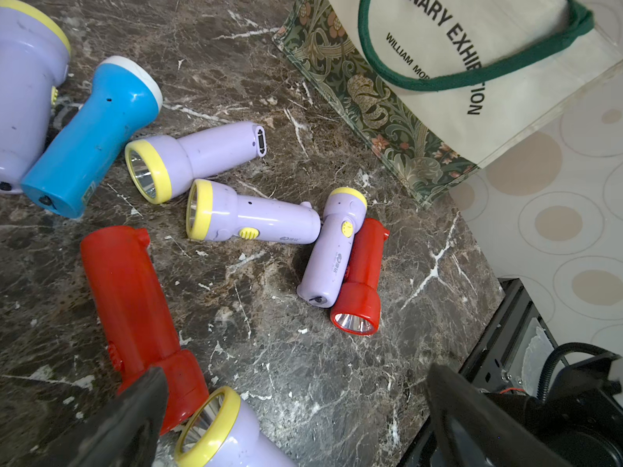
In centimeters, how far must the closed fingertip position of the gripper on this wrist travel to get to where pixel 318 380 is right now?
16.0

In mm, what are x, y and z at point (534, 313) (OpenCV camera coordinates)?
(411, 138, 511)

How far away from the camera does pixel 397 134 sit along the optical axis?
15.24 inches

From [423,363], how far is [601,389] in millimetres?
139

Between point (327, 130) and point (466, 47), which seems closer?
point (466, 47)

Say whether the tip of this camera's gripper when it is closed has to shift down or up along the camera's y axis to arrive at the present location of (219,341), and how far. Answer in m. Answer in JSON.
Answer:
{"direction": "down", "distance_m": 0.030}

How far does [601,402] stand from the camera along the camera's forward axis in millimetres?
214

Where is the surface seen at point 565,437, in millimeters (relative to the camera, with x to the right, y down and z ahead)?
(205, 154, 225)

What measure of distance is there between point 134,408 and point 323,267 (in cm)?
17.9

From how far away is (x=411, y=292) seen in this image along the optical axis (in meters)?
0.347

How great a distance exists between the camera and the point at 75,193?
0.519ft

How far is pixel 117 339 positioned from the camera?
14.5 centimetres

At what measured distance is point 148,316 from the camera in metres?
0.154

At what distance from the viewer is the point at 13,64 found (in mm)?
158

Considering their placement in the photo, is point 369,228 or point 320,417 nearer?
point 320,417

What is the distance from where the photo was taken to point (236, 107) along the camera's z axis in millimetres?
297

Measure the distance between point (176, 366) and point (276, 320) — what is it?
3.81 inches

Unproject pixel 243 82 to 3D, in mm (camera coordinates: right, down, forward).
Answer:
(-84, -174, 318)

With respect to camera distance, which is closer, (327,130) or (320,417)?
(320,417)

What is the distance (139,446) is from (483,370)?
0.406 meters

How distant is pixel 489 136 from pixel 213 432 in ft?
1.308

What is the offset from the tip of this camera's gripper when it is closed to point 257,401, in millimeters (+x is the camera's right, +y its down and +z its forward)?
(-37, 73, 108)

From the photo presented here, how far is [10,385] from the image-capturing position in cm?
13.6

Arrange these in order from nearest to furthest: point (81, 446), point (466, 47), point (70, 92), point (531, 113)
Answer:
point (81, 446)
point (70, 92)
point (466, 47)
point (531, 113)

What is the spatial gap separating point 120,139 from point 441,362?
39.8 cm

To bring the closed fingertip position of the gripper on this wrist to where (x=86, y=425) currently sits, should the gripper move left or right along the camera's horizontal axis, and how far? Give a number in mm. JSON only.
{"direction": "left", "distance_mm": 52}

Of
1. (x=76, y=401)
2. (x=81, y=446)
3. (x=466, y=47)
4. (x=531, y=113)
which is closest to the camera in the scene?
(x=81, y=446)
